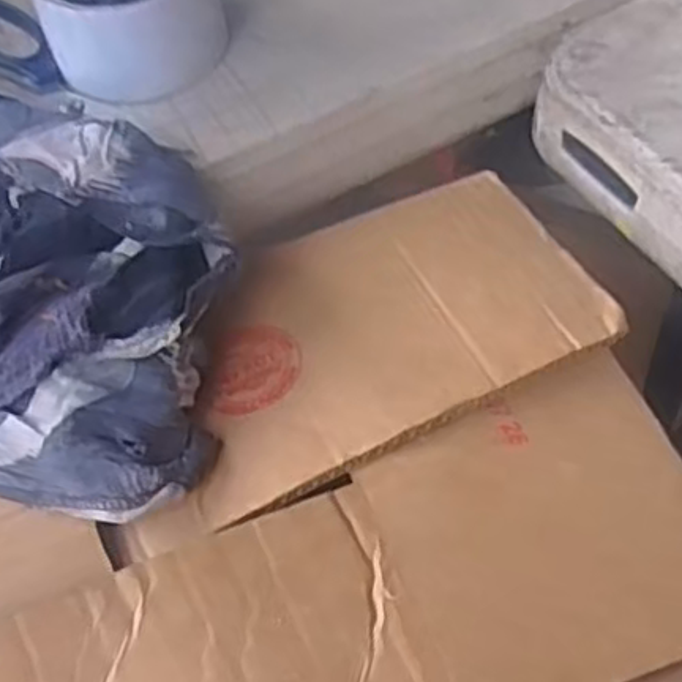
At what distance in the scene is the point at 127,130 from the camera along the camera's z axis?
1.368 feet

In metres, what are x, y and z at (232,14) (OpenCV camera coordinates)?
(-0.053, -0.159, 0.510)

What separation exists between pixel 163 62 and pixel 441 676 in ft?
1.02

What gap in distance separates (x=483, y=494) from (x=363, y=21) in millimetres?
257

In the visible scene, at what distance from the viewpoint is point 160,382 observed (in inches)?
15.09

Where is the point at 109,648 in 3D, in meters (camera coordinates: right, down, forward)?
(-0.085, 0.113, 0.342)

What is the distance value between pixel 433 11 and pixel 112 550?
305 mm

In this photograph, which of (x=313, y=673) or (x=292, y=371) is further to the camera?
(x=292, y=371)

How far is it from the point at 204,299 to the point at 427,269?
106mm

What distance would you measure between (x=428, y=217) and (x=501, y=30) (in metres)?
0.10

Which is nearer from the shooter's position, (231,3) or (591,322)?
(591,322)

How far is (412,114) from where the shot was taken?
48.0 cm

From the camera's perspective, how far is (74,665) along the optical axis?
0.34 metres

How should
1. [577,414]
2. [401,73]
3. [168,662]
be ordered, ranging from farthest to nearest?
[401,73], [577,414], [168,662]

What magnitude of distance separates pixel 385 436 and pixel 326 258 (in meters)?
0.11

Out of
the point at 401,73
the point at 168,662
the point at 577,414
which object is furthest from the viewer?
the point at 401,73

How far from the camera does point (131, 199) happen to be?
410mm

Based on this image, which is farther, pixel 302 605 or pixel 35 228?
pixel 35 228

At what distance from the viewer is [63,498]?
0.37 m

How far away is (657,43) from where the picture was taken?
472 millimetres

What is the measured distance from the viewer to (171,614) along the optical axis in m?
0.35

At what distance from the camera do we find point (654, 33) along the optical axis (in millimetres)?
478

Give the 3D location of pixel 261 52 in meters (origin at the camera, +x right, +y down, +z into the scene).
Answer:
(-0.038, -0.137, 0.493)
